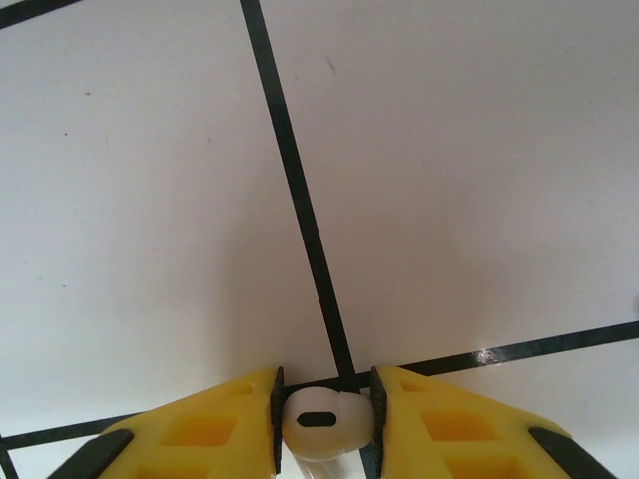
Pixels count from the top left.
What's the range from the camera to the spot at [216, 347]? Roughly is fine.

10cm.

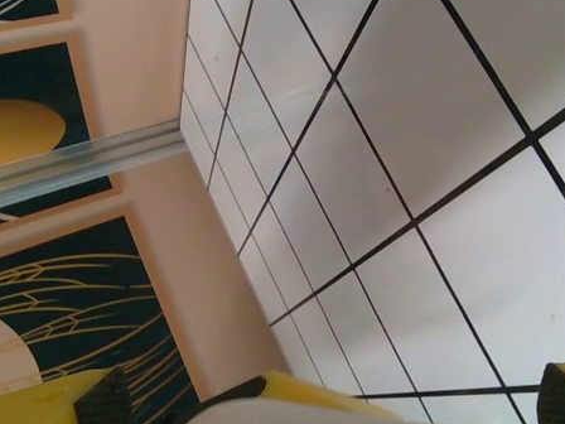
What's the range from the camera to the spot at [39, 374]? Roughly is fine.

64cm.

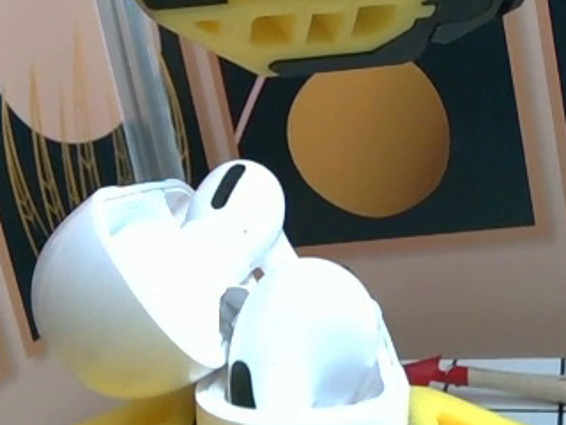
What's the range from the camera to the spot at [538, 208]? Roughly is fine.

69cm.

